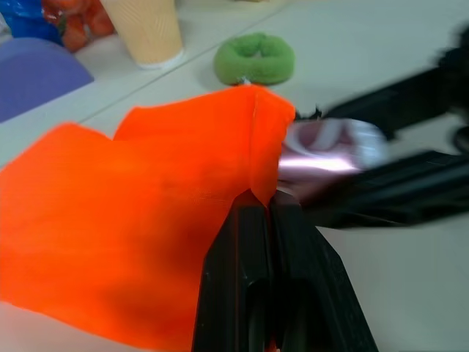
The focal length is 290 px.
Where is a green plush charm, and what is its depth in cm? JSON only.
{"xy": [258, 58], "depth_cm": 24.2}
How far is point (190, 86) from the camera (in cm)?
27.1
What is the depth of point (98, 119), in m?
0.258
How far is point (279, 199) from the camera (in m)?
0.087
